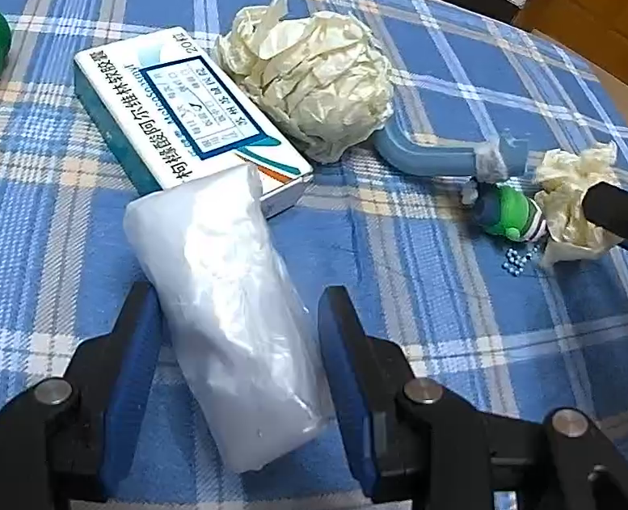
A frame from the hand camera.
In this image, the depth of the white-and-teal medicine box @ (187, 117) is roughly 159 mm.
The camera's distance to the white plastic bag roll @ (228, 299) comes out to 104 mm.
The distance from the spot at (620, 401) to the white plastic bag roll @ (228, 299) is 192 mm.
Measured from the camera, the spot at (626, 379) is 199 mm away.
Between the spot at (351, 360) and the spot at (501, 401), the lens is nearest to the spot at (351, 360).
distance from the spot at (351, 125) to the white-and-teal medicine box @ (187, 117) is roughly 56 mm
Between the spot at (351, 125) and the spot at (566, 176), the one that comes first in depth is the spot at (351, 125).
